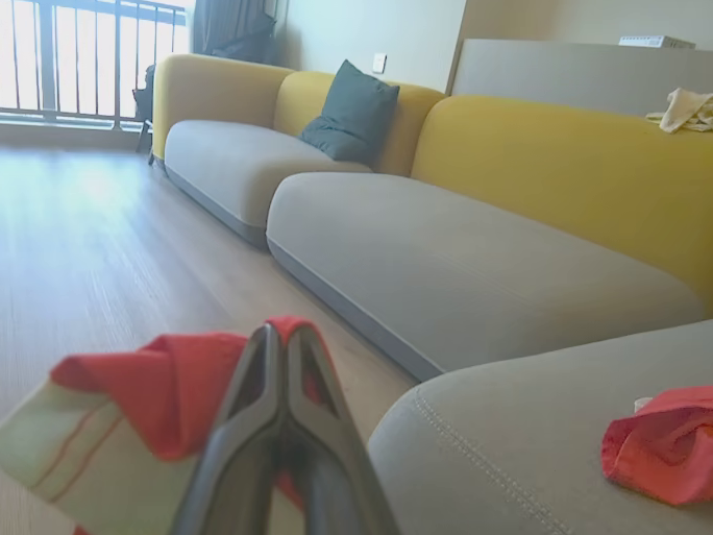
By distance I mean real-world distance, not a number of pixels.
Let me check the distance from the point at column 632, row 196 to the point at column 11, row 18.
329 centimeters.
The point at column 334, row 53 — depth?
282 centimeters.
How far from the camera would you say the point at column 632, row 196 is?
132 centimeters.
